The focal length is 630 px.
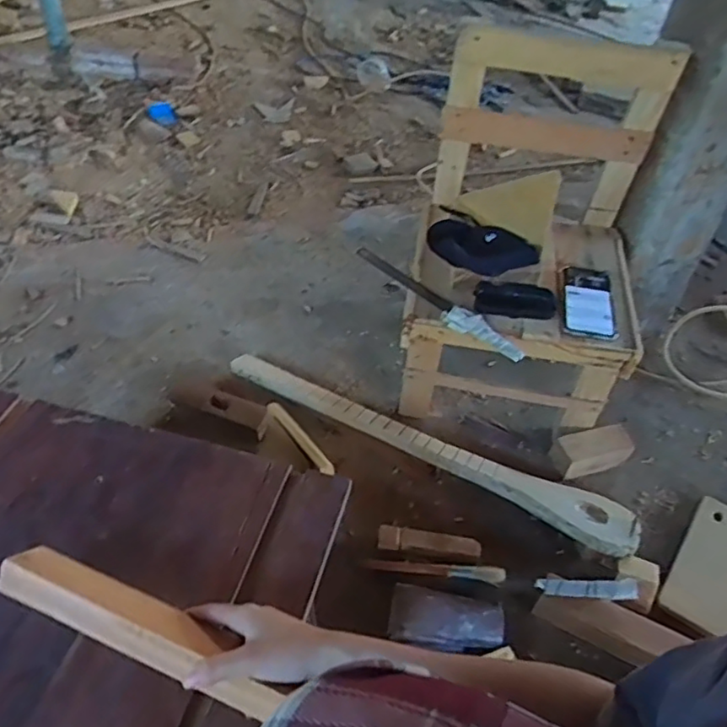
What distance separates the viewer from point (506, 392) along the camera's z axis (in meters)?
0.96

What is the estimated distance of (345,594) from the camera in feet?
2.65

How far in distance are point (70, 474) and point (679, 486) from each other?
2.874 ft

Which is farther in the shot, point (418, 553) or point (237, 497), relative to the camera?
point (418, 553)

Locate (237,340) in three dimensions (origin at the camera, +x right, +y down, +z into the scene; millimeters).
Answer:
(-228, -42, 1141)

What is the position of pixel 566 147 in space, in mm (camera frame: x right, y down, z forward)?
(315, -336, 980)

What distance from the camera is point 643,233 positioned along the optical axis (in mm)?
1032

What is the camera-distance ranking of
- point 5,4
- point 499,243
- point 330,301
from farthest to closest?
point 5,4 > point 330,301 > point 499,243

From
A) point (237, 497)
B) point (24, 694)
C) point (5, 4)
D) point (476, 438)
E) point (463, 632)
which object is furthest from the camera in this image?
point (5, 4)

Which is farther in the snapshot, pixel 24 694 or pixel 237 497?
pixel 237 497

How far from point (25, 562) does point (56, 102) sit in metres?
1.67

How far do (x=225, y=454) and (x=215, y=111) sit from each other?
144.2cm

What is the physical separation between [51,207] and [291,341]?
718mm

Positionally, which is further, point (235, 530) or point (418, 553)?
point (418, 553)

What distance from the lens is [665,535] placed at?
933 mm

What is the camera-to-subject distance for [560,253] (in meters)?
0.98

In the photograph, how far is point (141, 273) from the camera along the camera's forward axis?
4.162 ft

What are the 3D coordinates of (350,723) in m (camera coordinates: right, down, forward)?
(-0.006, 0.171, 0.300)

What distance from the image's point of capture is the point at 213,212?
4.826 ft

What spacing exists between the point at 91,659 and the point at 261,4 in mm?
2649

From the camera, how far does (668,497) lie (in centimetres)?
97.1

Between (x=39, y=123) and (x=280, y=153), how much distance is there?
651mm

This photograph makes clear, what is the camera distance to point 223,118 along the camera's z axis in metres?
1.83
